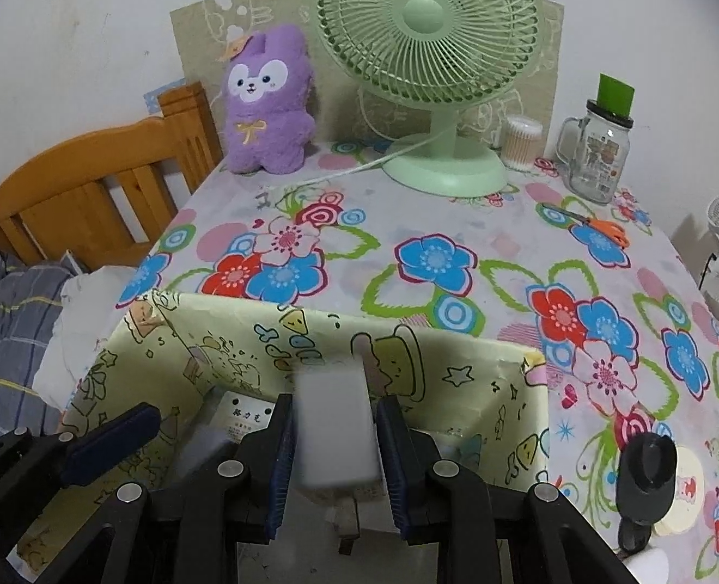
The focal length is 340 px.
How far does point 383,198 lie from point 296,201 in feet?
0.334

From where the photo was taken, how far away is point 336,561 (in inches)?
5.31

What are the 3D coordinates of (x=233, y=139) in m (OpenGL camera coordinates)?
(-0.170, 0.216, -0.408)

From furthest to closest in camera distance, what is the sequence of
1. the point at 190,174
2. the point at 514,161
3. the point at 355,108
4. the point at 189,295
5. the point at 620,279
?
the point at 190,174, the point at 355,108, the point at 514,161, the point at 620,279, the point at 189,295

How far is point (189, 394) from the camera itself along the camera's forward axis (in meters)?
0.180

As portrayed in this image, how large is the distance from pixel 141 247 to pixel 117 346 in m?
0.656

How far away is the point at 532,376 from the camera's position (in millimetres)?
115

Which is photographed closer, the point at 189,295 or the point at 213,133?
the point at 189,295

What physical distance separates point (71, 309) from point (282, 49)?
0.492 meters

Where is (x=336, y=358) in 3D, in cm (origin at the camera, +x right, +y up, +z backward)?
(-1.0, -2.9, -14.4)

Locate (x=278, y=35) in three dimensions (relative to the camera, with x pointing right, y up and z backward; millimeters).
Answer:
(-103, 365, -359)

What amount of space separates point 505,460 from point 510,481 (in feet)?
0.034

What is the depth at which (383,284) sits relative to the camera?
28.1cm

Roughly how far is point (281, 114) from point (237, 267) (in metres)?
0.227

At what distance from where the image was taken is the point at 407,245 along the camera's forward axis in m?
0.318

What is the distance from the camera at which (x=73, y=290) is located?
1.377 ft

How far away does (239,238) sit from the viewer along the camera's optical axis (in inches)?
13.33

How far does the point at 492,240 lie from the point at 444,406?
224mm

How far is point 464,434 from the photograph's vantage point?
161 millimetres

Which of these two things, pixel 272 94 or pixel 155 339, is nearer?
pixel 155 339

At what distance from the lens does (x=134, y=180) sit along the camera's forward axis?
52.0cm

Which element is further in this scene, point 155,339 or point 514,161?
point 514,161

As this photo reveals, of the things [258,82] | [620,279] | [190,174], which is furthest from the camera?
[190,174]
